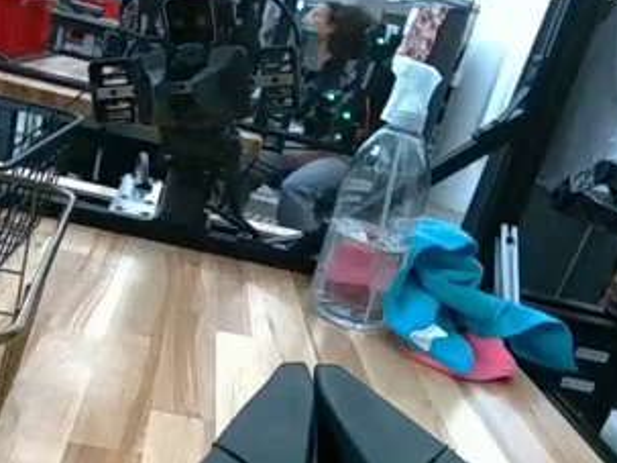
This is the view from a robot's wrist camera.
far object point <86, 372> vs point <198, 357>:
Point <198, 357>
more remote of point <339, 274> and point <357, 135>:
Point <357, 135>
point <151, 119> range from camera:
0.588 m
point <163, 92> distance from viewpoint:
0.567 m
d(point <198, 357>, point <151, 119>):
0.222 m
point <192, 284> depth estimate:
0.643 m
